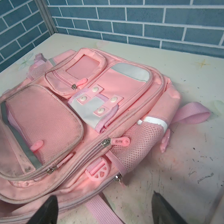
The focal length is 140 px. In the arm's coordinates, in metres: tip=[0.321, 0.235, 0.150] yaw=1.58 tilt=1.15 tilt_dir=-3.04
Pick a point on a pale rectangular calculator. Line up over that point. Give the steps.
Pale rectangular calculator: at (223, 214)
Spot straight below the gripper: (120, 220)
Error right in the image ≈ 0.133 m
Error up in the image ≈ 0.002 m
Image right, in the arm's axes = (cos(yaw), sin(yaw)) = (cos(1.58), sin(1.58)) = (-0.009, 1.000)
Image up, in the arm's axes = (-sin(yaw), cos(yaw)) = (-1.000, -0.009)
Move = error right * image right + error up * image up = 0.133 * (-0.009, 1.000) + 0.002 * (-1.000, -0.009) = (-0.003, 0.133) m
New position = tip + move = (0.321, 0.235) + (-0.003, 0.133) = (0.318, 0.368) m
Distance to move = sqrt((-0.003)^2 + 0.133^2) = 0.133 m
Lined up already (within 0.02 m)? 0.133 >= 0.02, so no
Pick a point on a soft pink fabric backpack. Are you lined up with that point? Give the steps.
Soft pink fabric backpack: at (52, 114)
Spot straight below the gripper: (120, 220)
Error right in the image ≈ -0.107 m
Error up in the image ≈ 0.154 m
Image right, in the arm's axes = (cos(yaw), sin(yaw)) = (cos(1.58), sin(1.58)) = (-0.009, 1.000)
Image up, in the arm's axes = (-sin(yaw), cos(yaw)) = (-1.000, -0.009)
Move = error right * image right + error up * image up = -0.107 * (-0.009, 1.000) + 0.154 * (-1.000, -0.009) = (-0.153, -0.108) m
New position = tip + move = (0.321, 0.235) + (-0.153, -0.108) = (0.168, 0.127) m
Distance to move = sqrt((-0.153)^2 + (-0.108)^2) = 0.187 m
Lined up (within 0.02 m)? 0.187 >= 0.02, so no
